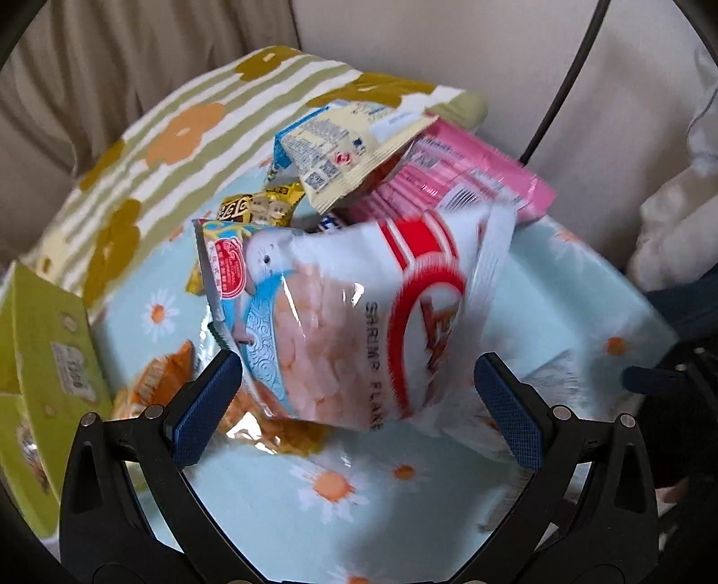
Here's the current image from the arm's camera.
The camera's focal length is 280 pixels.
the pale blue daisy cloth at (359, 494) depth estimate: 14.6cm.
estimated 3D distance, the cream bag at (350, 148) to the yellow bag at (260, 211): 7.3cm.
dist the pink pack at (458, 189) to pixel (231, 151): 57.8cm.
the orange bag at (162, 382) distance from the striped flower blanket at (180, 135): 77.1cm.
